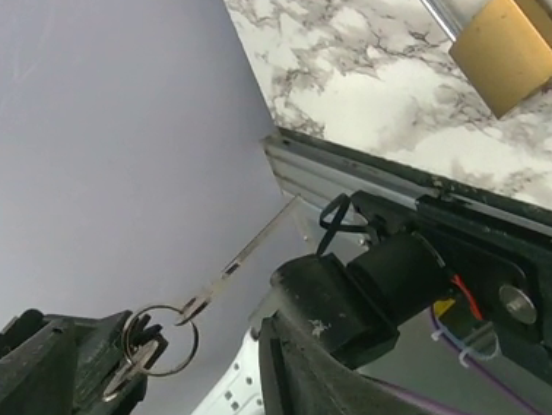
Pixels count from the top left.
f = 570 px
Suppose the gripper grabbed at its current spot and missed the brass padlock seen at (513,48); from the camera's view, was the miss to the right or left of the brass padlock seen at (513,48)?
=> left
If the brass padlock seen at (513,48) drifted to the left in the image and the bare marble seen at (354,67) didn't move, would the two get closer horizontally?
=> yes
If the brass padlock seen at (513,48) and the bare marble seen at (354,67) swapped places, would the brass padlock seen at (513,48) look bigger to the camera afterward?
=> no
